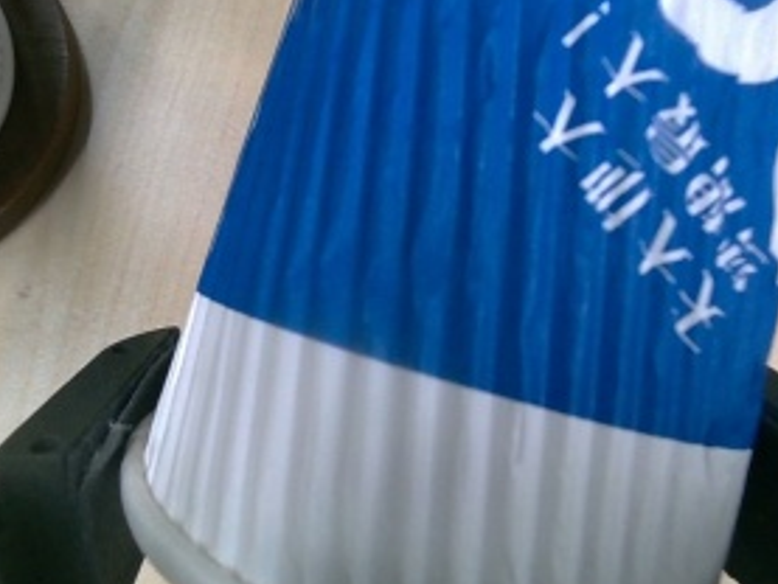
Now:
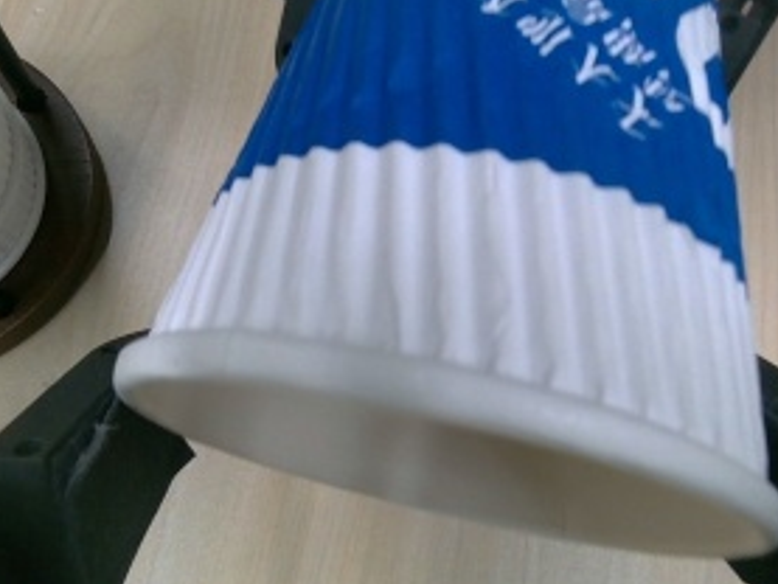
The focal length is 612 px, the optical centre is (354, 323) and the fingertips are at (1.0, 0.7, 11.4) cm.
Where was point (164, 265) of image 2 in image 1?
[151, 166]
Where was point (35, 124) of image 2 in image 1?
out of view
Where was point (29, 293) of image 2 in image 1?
out of view
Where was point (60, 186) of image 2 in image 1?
[30, 67]
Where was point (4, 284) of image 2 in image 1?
out of view
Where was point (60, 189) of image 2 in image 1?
[30, 71]
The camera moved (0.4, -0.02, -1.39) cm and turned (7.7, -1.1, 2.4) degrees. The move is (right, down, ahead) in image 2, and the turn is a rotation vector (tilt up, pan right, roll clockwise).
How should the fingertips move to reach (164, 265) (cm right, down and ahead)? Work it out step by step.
Same point in image 1: (151, 166)
Lens distortion: small
With the camera's turn undone = (151, 166) rotated by (-7.7, 1.1, -2.4) degrees = (164, 260)
Parallax in y = 260 - 265 = -5 px, too small to triangulate
Depth by eye ≈ 18.8 cm
Right of the camera = (x - centre x) × depth / focal length = (164 - 354) × 18.8 / 612 = -5.8 cm
Down from the camera = (y - centre y) × depth / focal length = (265 - 323) × 18.8 / 612 = -1.8 cm
Offset = (right, down, depth) - fingertips = (-5.8, -1.8, 18.8) - (1.0, 0.7, 11.4) = (-6.8, -2.5, 7.4) cm
Between the fingers? no
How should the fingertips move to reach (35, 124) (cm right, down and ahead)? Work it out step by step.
Same point in image 1: out of view, so can't triangulate
Depth by eye ≈ 18.3 cm
Right of the camera ≈ -9.7 cm
Down from the camera ≈ -6.0 cm
Offset = (right, down, depth) - fingertips = (-9.7, -6.0, 18.3) - (1.0, 0.7, 11.4) = (-10.7, -6.7, 6.9) cm
Between the fingers? no
